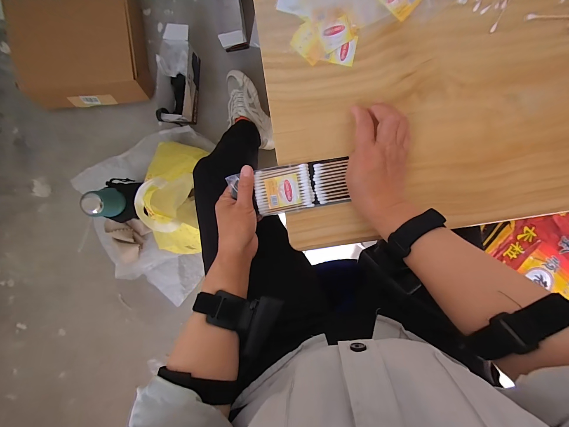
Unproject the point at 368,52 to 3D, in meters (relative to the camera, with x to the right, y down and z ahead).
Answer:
(0.109, -0.209, 0.330)

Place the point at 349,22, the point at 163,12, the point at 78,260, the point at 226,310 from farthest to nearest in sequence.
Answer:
the point at 78,260 > the point at 163,12 > the point at 349,22 > the point at 226,310

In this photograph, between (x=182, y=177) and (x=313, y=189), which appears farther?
(x=182, y=177)

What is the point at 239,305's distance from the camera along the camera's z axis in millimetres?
297

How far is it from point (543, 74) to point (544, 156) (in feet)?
0.351

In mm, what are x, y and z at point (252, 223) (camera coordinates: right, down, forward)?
(-41, 12, 324)

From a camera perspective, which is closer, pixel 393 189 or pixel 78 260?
pixel 393 189

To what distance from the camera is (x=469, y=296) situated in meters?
0.215

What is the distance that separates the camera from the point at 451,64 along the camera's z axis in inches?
13.18

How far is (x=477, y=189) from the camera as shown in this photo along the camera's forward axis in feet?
1.128

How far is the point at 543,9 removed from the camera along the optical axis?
0.332 meters

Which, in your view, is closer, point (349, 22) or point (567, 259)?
point (349, 22)

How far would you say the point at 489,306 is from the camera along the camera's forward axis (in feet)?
0.664

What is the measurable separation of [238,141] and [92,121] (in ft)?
2.019

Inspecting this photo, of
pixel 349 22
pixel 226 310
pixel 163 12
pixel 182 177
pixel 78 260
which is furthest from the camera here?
pixel 78 260

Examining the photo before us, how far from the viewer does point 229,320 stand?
0.937 ft

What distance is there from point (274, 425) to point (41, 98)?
115.5 cm

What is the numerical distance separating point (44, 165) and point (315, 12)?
1069 mm

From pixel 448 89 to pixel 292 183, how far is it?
0.244 metres

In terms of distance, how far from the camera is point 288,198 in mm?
338

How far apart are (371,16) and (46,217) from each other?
48.36 inches

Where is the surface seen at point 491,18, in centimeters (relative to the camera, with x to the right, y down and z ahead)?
(26.8, -25.2, 32.9)

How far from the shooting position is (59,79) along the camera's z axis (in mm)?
822
